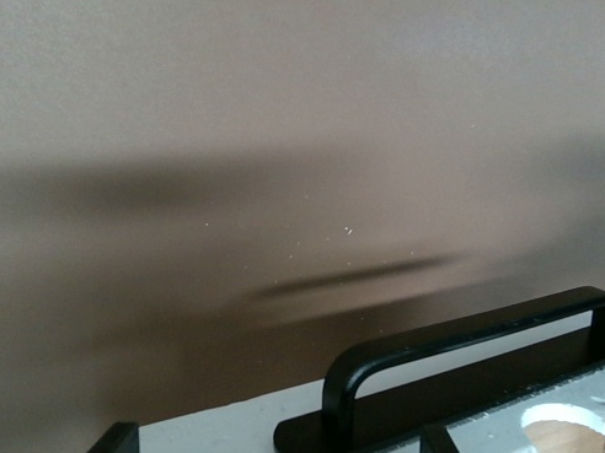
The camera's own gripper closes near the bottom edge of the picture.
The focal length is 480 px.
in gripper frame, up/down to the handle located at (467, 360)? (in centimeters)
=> 0.5 cm up
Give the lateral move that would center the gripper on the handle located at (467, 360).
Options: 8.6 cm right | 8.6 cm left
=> 8.6 cm right
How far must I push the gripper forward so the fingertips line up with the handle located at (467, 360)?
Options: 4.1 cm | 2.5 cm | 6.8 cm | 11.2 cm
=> 6.8 cm
